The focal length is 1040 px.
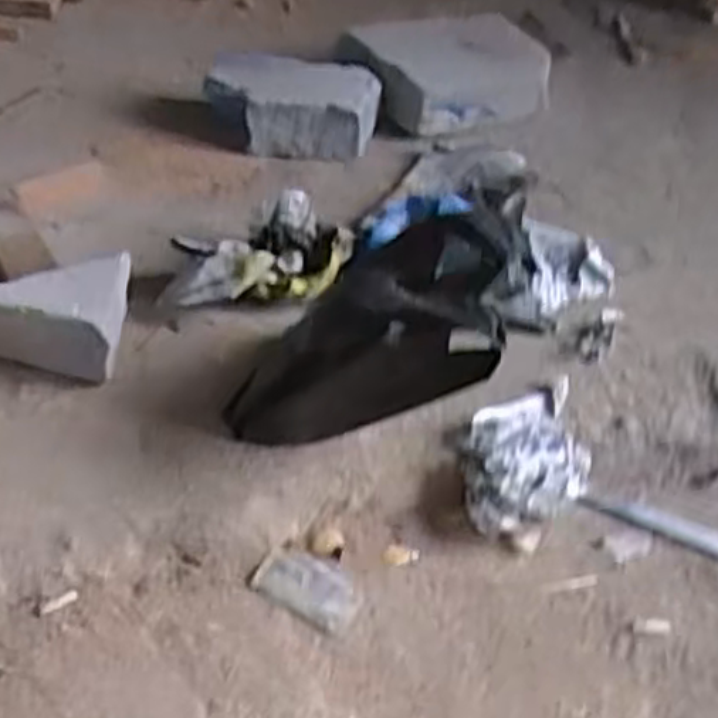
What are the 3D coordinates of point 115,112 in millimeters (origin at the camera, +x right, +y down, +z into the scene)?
(-308, -312, 1323)

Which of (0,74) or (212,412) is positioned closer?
(212,412)

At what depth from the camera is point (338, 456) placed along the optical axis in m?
0.920

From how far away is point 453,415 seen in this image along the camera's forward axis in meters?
0.949

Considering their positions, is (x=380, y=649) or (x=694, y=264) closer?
(x=380, y=649)

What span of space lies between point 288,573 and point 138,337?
302mm

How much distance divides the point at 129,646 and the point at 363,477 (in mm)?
238

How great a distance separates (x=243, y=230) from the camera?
1.082m

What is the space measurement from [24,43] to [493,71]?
651mm

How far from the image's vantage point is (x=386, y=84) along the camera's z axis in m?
1.320

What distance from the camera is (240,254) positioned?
3.421ft

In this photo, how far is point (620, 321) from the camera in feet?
3.517

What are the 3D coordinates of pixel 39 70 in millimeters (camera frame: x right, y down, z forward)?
(-428, -386, 1398)

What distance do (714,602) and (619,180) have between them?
60.9 centimetres

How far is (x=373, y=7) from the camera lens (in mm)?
1718

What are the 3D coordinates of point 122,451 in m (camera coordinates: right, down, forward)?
(-0.205, 0.081, 0.912)

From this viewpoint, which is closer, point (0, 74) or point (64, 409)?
point (64, 409)

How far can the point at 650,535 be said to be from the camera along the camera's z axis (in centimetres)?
92.0

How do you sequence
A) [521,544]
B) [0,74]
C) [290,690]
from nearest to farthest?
[290,690]
[521,544]
[0,74]

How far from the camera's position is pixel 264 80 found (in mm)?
1307

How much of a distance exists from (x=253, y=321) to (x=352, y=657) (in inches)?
14.58

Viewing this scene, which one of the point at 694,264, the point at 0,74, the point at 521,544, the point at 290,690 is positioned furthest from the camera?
the point at 0,74

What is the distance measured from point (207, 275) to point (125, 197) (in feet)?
0.761
